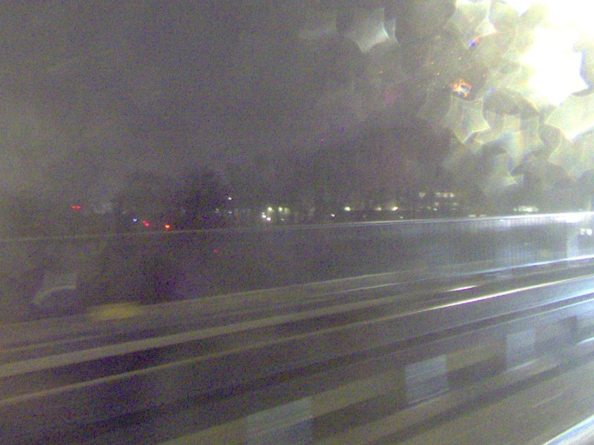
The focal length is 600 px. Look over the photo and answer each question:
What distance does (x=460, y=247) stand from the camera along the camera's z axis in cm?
948

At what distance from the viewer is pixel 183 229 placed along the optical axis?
5.94 m

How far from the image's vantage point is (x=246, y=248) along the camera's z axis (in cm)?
659

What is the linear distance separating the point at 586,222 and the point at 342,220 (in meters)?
6.80

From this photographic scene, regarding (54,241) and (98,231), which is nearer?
(54,241)

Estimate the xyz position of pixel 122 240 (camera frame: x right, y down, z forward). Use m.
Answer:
(-1.63, 0.16, 5.48)

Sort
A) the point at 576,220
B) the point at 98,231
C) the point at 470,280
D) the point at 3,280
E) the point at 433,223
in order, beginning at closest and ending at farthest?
the point at 98,231, the point at 433,223, the point at 470,280, the point at 576,220, the point at 3,280

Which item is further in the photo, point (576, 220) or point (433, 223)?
point (576, 220)

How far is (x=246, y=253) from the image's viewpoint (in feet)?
21.8

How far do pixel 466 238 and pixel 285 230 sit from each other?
12.2 feet

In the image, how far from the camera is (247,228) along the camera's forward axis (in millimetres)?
6543

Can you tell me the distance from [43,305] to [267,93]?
200 feet

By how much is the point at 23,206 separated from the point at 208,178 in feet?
64.5

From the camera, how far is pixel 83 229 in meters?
5.16

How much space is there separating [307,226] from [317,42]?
4.99 metres

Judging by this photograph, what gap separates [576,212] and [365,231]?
5994 mm

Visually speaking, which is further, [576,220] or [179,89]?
[576,220]

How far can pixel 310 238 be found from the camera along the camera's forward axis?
7271mm

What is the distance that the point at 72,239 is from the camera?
512cm

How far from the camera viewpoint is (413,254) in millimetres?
8617

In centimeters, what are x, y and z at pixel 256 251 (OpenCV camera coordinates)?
(-46, 31, 663)

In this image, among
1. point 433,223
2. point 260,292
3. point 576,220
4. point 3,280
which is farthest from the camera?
point 3,280

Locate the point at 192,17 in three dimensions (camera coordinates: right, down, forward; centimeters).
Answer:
(-31, -59, 172)
